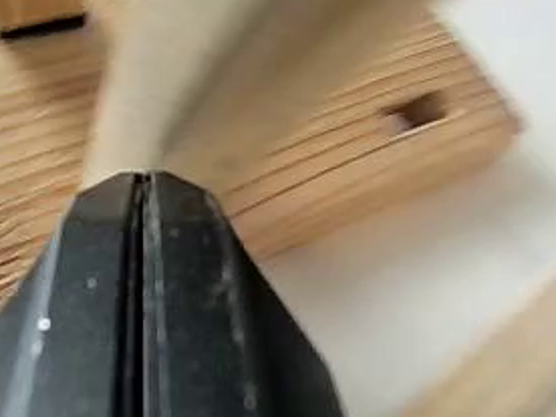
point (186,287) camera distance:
68mm.
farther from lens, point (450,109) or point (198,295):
Point (450,109).
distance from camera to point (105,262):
70mm.
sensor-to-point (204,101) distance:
95mm.
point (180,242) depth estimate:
73mm.
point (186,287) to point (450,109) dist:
217mm.
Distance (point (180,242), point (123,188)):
16mm.
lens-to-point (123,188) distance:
84mm.
